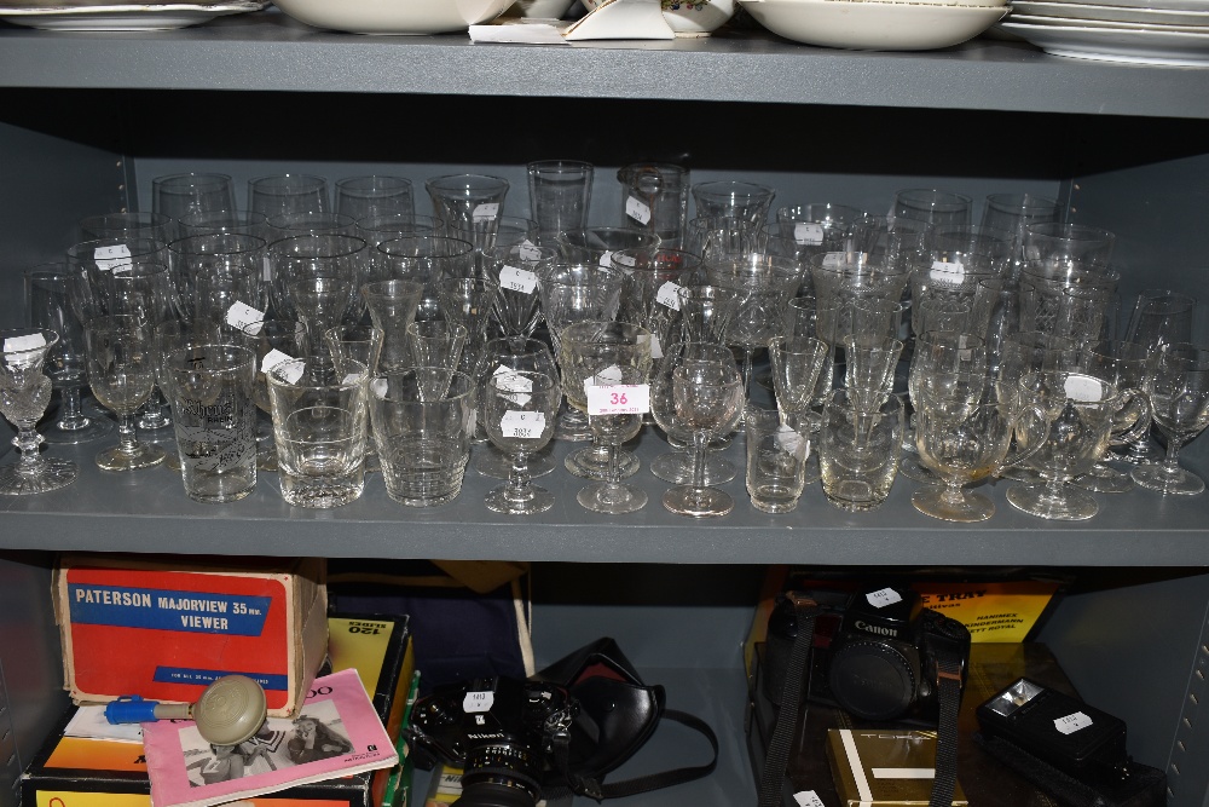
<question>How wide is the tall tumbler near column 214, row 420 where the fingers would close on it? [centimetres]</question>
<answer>Around 5.5 cm</answer>
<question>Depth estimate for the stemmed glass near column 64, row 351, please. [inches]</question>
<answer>Around 47.5 in</answer>
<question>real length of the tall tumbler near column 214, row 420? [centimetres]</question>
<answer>Around 10.6 cm</answer>
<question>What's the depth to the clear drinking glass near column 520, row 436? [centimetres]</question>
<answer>Around 111.5 cm</answer>
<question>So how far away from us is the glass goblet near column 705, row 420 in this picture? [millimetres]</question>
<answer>Around 1123 mm</answer>
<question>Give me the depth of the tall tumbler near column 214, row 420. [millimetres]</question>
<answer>Around 1104 mm</answer>
